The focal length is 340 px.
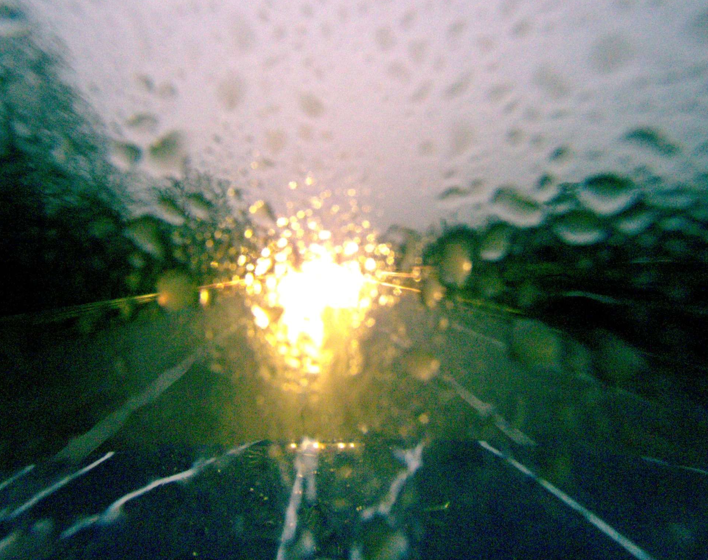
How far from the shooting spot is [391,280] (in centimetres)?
2938

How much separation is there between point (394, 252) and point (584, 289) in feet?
71.5

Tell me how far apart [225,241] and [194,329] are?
69.0m

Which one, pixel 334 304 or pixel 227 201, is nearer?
pixel 334 304

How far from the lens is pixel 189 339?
26.0 feet

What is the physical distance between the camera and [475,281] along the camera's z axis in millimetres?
15677

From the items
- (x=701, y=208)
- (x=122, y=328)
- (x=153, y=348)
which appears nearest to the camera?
(x=153, y=348)

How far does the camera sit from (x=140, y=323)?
34.0 ft

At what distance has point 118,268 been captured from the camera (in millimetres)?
15711

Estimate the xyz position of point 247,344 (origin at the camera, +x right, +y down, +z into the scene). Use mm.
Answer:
(-2449, 1445, 7378)

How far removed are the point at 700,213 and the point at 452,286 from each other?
169 feet

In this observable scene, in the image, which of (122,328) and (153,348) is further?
(122,328)

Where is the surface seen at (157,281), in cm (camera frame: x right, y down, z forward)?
(-1261, 8, 1998)

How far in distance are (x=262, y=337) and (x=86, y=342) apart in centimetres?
444

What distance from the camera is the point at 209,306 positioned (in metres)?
15.1

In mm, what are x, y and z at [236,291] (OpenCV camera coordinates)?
(-9126, 887, 24816)

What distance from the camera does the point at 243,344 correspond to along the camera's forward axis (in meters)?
7.40

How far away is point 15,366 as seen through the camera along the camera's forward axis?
18.5 ft

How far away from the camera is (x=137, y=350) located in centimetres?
682

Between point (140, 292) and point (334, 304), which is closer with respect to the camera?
point (334, 304)

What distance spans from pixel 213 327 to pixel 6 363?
461 centimetres

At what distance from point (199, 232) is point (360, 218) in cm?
6287

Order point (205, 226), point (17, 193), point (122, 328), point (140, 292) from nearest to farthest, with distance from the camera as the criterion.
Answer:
point (122, 328), point (140, 292), point (17, 193), point (205, 226)
